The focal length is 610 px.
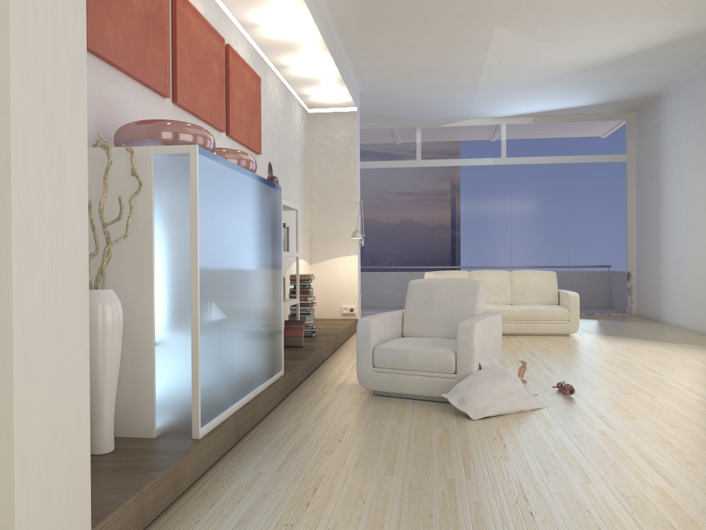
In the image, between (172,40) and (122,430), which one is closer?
(122,430)

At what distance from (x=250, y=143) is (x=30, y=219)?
443 cm

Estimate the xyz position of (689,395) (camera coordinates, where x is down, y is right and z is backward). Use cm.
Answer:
(96, 248, -451)

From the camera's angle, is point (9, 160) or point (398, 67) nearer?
point (9, 160)

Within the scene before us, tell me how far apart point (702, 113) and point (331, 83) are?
494cm

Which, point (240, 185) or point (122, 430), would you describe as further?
point (240, 185)

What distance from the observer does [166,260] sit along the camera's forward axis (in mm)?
2918

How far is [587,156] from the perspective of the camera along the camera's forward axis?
10.9 m

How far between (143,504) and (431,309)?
10.0ft

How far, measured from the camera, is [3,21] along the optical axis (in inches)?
61.8

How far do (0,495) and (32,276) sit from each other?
57cm

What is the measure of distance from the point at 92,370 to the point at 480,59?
6647 mm

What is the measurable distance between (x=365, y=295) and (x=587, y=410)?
8.64 metres

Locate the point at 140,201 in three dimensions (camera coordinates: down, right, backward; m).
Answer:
(-0.30, -1.01, -2.92)

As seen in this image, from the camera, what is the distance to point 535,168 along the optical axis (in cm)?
1109

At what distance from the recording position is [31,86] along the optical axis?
1648mm

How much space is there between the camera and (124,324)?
9.64ft

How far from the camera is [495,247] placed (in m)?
11.2

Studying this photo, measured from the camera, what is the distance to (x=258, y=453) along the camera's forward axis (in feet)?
10.5

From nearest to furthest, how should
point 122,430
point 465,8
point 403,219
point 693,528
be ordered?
point 693,528, point 122,430, point 465,8, point 403,219

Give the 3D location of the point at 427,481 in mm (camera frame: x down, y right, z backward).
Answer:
(984, 337, -2783)

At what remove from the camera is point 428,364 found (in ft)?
14.2

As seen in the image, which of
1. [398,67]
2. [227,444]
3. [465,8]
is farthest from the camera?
[398,67]
